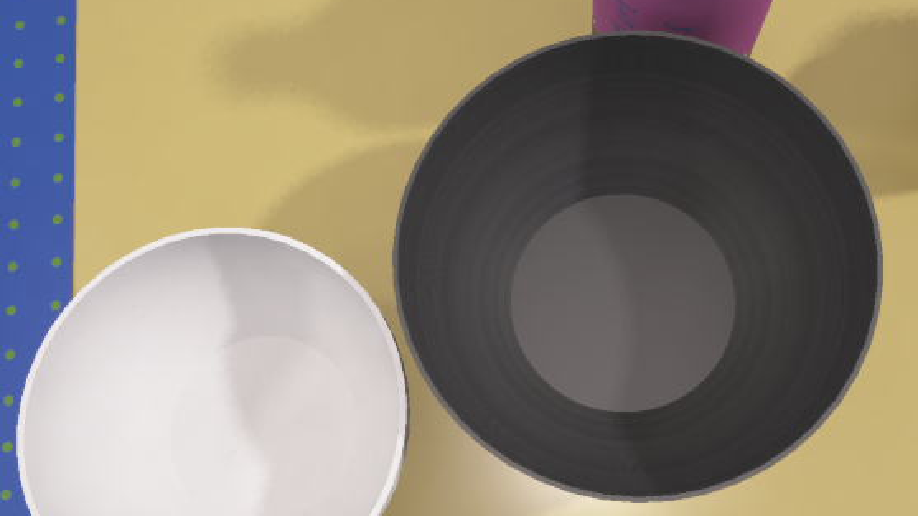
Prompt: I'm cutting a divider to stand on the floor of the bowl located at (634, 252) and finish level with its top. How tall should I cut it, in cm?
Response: ~7 cm

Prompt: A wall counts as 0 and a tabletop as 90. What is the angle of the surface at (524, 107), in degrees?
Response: ~16°

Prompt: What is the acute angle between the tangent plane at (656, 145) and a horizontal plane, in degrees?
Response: ~52°

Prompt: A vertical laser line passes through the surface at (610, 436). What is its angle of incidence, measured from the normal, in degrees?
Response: ~49°

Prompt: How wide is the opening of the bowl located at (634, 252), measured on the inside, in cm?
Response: ~15 cm

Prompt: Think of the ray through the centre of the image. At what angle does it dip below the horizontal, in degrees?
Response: ~73°

